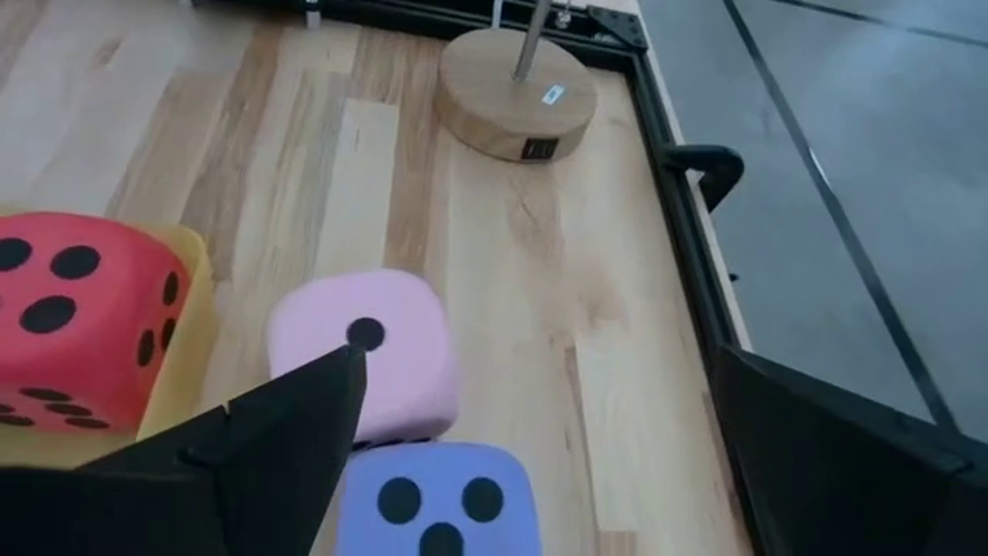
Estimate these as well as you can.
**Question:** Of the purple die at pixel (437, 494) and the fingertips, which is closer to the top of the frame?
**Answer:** The fingertips are closer to the top edge than the purple die at pixel (437, 494).

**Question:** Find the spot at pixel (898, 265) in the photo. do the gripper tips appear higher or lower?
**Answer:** In the photo, the gripper tips appear lower than the spot at pixel (898, 265).

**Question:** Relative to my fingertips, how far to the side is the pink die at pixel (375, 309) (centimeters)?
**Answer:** 6.6cm left, roughly.

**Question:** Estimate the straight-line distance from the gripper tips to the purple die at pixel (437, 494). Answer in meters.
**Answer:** 0.114m in a straight line.

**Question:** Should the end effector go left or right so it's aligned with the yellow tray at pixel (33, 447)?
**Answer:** Left, I think.

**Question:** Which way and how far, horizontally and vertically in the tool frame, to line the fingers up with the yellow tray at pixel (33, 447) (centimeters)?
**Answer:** Move the gripper 23.4cm left and 10.5cm down.

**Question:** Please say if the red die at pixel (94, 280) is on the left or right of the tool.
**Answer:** Easy: left.

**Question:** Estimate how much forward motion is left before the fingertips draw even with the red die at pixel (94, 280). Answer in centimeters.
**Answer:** About 9.9cm along the axis.

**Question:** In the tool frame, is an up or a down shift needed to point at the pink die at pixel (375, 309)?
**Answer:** It's down.

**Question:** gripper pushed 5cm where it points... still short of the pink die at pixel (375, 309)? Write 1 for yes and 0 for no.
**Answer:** 1

